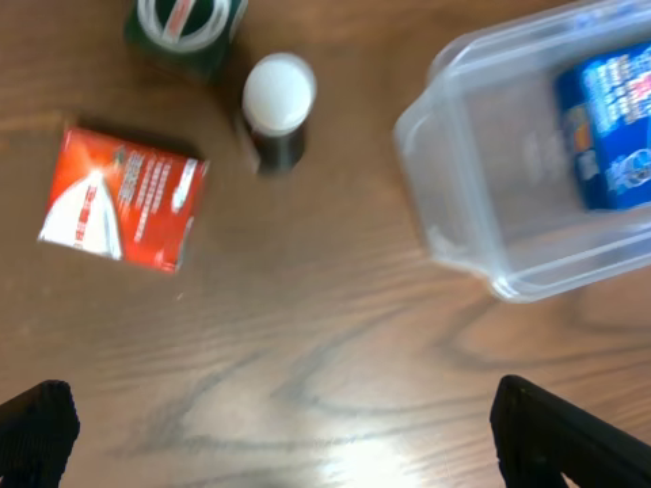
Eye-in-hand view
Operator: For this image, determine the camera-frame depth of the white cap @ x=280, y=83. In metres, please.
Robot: 0.188 metres.
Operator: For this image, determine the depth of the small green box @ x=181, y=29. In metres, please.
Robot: 0.270 metres.
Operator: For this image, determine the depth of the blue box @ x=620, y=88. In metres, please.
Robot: 0.279 metres.
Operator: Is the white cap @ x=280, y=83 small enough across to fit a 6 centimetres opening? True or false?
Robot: True.
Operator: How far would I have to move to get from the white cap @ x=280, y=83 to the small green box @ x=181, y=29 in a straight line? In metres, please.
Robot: 0.121 metres.
